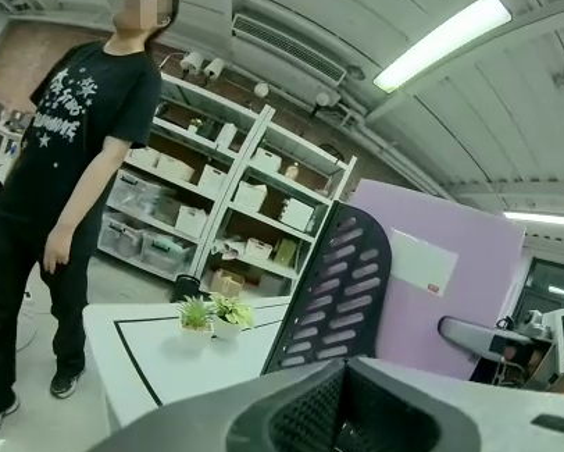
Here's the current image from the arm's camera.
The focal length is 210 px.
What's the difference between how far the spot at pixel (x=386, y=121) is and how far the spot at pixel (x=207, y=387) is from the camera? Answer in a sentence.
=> The extra depth of the spot at pixel (x=386, y=121) over the spot at pixel (x=207, y=387) is 235 cm.
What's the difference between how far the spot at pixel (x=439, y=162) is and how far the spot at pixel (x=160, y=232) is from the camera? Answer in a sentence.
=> The extra depth of the spot at pixel (x=439, y=162) over the spot at pixel (x=160, y=232) is 59 cm.
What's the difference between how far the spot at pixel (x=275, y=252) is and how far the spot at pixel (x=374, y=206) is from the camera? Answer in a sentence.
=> The extra depth of the spot at pixel (x=275, y=252) over the spot at pixel (x=374, y=206) is 226 cm.
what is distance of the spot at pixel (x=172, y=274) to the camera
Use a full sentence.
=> The distance between the camera and the spot at pixel (x=172, y=274) comes out to 204 cm.
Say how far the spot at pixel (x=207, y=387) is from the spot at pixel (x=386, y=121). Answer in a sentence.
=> Taking depth into account, the spot at pixel (x=207, y=387) and the spot at pixel (x=386, y=121) are 329 cm apart.
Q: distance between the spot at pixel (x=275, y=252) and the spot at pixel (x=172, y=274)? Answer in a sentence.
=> From the spot at pixel (x=275, y=252) to the spot at pixel (x=172, y=274) it is 113 cm.
